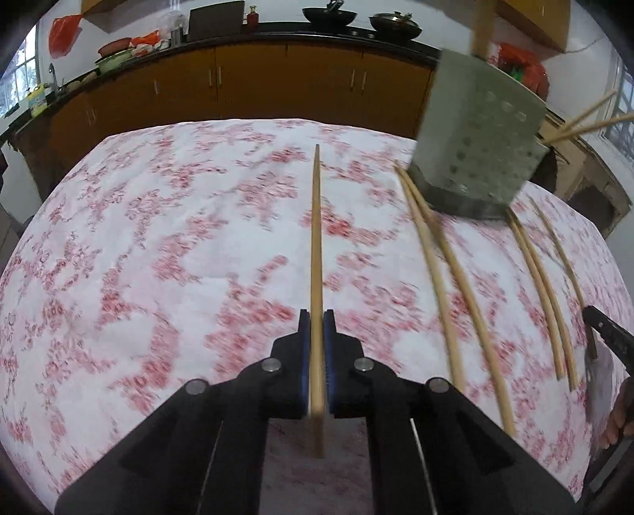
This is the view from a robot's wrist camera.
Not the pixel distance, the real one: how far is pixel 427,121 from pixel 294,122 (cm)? I get 18.2 centimeters.
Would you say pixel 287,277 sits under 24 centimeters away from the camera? Yes
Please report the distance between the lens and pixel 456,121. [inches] Roughly 5.5 inches from the viewpoint.
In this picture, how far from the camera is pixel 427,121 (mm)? I'd say 178 millimeters.
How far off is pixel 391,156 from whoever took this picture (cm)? It's about 25.7 centimeters away.
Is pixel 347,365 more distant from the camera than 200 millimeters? No
